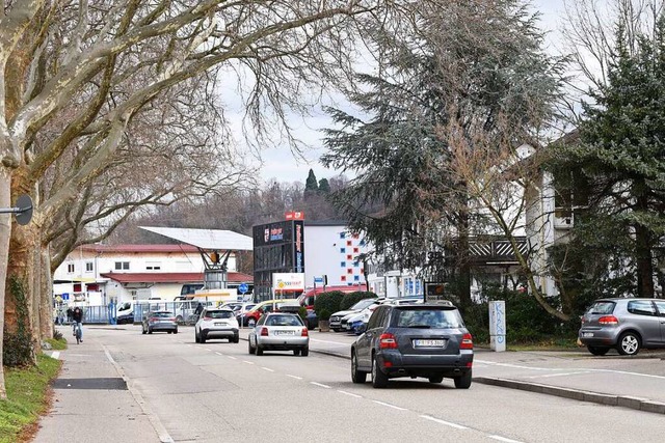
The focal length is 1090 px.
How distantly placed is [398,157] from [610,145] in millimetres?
10531

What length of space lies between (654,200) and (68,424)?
24.4m

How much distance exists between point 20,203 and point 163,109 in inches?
575

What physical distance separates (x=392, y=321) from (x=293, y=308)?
47.6 metres

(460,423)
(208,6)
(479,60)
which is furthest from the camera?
(479,60)

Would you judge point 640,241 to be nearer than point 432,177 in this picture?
Yes

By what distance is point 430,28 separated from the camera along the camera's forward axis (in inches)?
773

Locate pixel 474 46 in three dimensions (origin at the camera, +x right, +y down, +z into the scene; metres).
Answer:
(2.76, -3.42, 21.25)

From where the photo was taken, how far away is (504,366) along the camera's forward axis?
27734mm

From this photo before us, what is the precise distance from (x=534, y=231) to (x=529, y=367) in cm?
1232

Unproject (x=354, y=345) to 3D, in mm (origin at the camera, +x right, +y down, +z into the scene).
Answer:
(478, 2670, 23344)

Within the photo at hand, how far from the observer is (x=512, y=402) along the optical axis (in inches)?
727

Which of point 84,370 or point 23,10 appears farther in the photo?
point 84,370

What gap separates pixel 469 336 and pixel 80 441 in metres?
9.68

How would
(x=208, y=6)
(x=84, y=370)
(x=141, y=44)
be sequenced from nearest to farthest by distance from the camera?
1. (x=208, y=6)
2. (x=141, y=44)
3. (x=84, y=370)

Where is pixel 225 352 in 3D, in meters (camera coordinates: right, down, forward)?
(-4.01, 4.93, 41.09)

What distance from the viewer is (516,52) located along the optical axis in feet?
131

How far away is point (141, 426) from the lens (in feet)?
48.5

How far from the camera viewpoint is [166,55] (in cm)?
2089

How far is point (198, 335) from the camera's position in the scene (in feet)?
166

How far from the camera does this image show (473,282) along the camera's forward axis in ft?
147

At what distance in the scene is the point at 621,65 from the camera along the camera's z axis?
34469 mm
